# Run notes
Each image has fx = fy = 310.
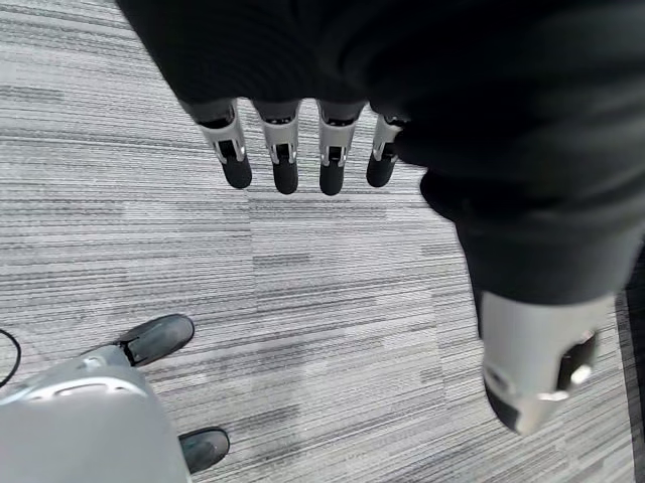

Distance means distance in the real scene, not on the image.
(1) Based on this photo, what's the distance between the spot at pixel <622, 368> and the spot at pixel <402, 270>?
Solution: The distance separating the spot at pixel <622, 368> and the spot at pixel <402, 270> is roughly 1042mm.
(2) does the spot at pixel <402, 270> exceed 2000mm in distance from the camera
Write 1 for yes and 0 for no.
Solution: 0
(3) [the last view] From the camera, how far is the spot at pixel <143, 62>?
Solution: Looking through the camera, the spot at pixel <143, 62> is about 619mm away.
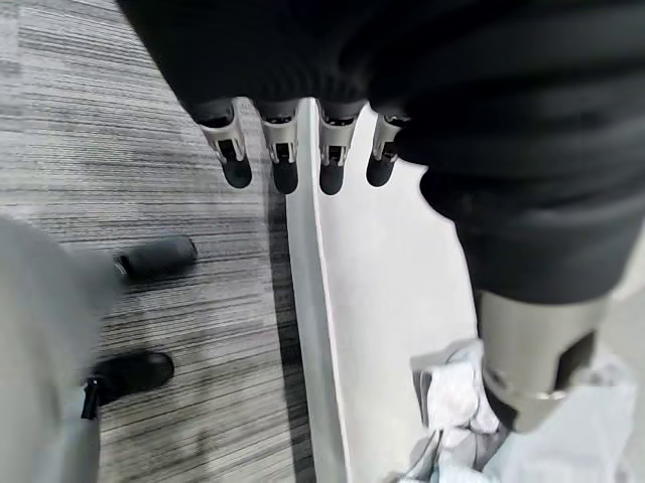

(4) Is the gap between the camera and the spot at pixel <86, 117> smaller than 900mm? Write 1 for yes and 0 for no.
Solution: 1
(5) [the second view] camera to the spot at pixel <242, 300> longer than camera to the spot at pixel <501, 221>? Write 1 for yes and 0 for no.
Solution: 1
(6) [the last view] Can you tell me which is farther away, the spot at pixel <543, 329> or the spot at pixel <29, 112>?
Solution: Between the spot at pixel <543, 329> and the spot at pixel <29, 112>, the greater distance from the camera belongs to the spot at pixel <29, 112>.
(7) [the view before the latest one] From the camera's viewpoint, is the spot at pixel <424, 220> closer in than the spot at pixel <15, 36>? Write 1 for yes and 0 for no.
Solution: 0
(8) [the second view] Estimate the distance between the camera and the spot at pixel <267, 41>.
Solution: The spot at pixel <267, 41> is at a depth of 62mm.
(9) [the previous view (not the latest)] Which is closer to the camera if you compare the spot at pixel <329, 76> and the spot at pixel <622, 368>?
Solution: The nearer to the camera, of the spot at pixel <329, 76> and the spot at pixel <622, 368>, is the spot at pixel <329, 76>.
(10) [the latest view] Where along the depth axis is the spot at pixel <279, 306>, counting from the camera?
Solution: The spot at pixel <279, 306> is at a depth of 698mm.
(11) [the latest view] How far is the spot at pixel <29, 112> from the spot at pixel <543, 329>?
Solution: Between the spot at pixel <29, 112> and the spot at pixel <543, 329>, the distance is 779mm.
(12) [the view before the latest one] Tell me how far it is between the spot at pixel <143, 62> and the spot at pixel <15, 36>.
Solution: The real-world distance between the spot at pixel <143, 62> and the spot at pixel <15, 36> is approximately 208mm.
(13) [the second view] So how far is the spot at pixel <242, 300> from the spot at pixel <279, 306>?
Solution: The 3D distance between the spot at pixel <242, 300> and the spot at pixel <279, 306> comes to 83mm.
